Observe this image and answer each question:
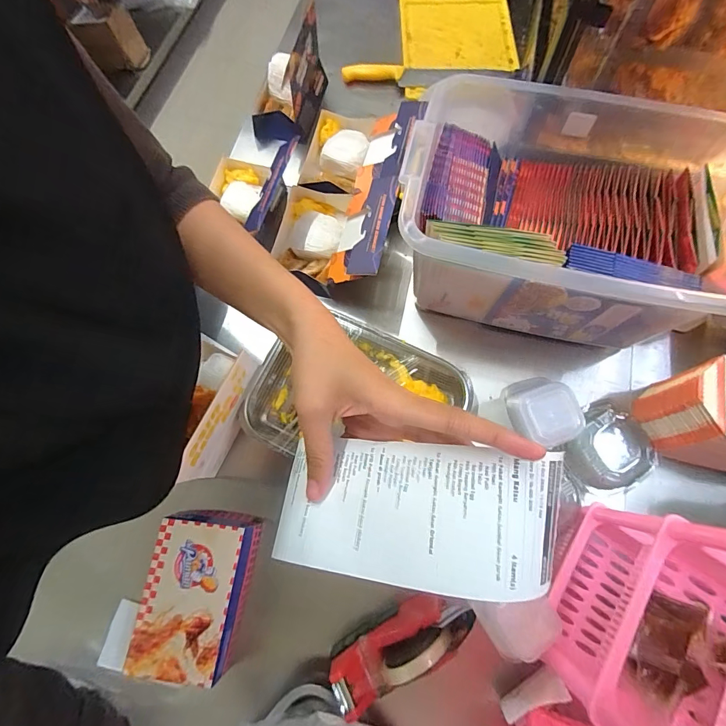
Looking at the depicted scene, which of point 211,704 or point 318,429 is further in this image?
point 211,704

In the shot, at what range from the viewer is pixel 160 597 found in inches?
20.75

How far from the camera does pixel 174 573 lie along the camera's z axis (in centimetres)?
53.1

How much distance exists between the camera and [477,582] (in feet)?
0.69

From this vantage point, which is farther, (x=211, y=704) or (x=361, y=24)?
(x=361, y=24)

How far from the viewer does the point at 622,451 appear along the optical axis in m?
0.54

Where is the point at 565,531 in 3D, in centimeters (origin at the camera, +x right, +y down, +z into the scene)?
(28.2, 23.1, 54.7)

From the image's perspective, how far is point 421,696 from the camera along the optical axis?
672 mm

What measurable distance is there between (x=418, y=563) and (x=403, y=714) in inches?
24.89

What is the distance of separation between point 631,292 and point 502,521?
1.071ft

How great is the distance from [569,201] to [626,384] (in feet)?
0.96

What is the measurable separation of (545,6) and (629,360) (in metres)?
0.71

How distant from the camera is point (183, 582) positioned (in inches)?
20.71

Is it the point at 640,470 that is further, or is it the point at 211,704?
the point at 211,704

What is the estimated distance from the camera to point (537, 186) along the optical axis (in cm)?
54.4

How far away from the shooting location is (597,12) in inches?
15.90

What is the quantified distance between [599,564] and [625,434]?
18.0cm

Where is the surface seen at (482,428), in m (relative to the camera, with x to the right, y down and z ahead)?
(0.066, 0.035, 0.213)

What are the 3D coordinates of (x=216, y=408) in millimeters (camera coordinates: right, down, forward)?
(-179, 53, 499)

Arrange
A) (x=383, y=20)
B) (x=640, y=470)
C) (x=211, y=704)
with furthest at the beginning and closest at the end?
(x=383, y=20)
(x=211, y=704)
(x=640, y=470)

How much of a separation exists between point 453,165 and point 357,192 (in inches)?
7.48

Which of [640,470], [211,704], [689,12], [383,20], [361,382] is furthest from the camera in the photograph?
[383,20]

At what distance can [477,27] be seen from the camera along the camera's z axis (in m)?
0.78
